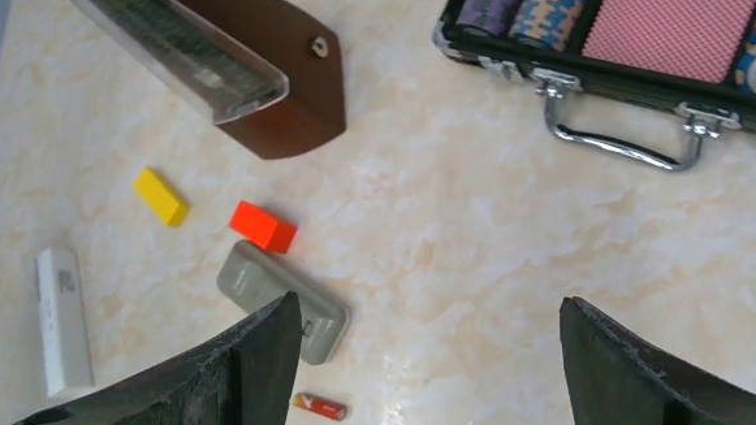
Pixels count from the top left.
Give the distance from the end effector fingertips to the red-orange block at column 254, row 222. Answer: ~34.8 centimeters
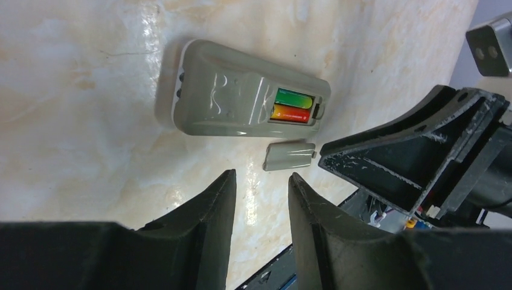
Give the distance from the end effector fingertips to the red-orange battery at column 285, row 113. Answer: ~5.4 centimeters
